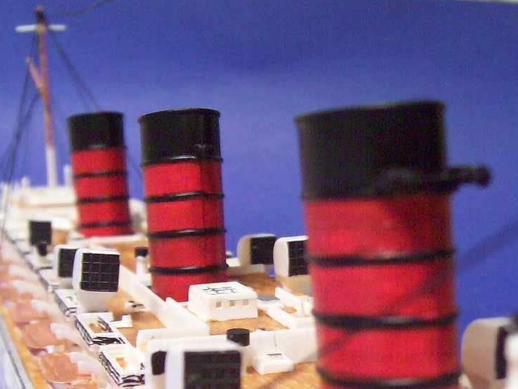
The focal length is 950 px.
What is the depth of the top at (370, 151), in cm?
9.5
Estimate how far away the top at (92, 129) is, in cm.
22.8
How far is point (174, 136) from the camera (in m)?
0.158
